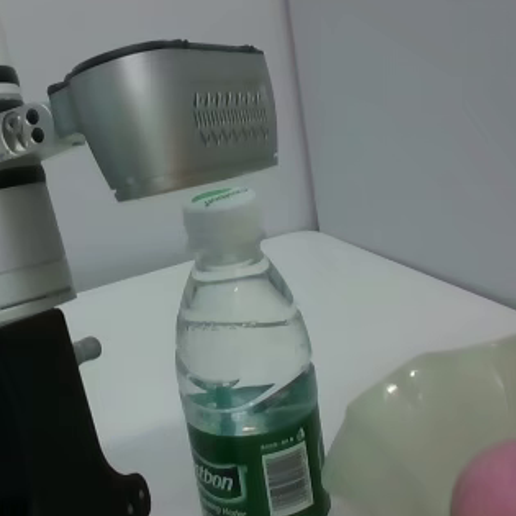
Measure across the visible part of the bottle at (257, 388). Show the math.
True span ~ 5.7 cm
Opposite edges: (182, 400), (315, 380)
Span in pixels = sqrt((315 - 182)**2 + (400 - 380)**2) = 134 px
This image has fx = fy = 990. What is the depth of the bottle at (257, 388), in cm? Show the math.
Distance from the camera = focal length * true span / span in pixels = 990 * 5.7 / 134 = 42.1 cm
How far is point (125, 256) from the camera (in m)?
0.896
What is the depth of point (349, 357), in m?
0.656
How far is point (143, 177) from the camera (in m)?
0.291
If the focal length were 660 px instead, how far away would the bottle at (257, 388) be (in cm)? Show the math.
Distance from the camera = focal length * true span / span in pixels = 660 * 5.7 / 134 = 28.1 cm
